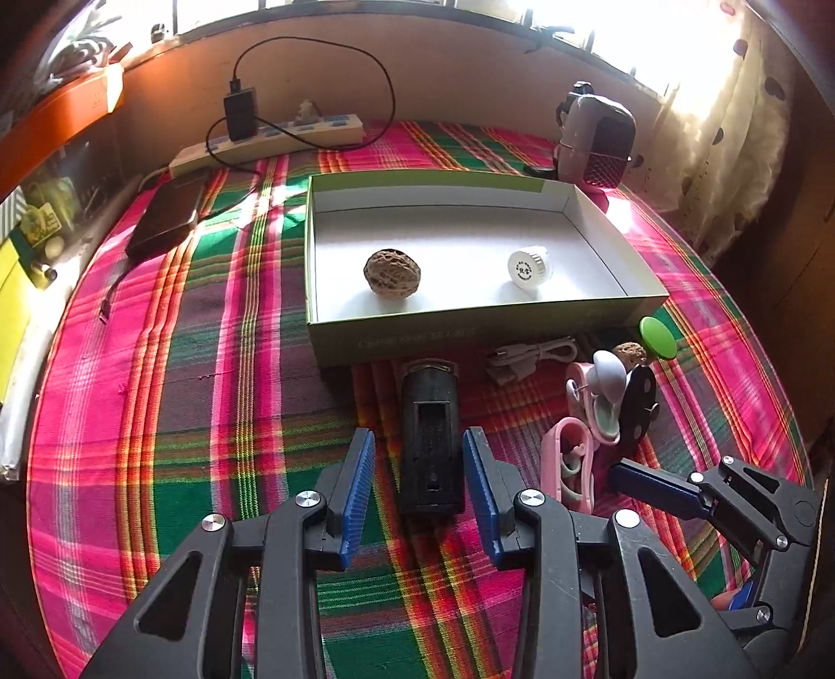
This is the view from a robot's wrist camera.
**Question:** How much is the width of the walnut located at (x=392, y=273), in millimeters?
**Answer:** 31 millimeters

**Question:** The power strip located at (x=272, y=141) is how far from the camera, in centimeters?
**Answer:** 29.4 centimeters

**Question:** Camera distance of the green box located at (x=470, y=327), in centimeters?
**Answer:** 15.4 centimeters

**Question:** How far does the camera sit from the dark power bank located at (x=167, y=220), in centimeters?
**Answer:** 20.4 centimeters

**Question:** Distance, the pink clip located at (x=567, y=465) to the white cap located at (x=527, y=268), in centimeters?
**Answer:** 12.2 centimeters

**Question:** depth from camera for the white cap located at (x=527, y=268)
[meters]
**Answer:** 0.191 meters

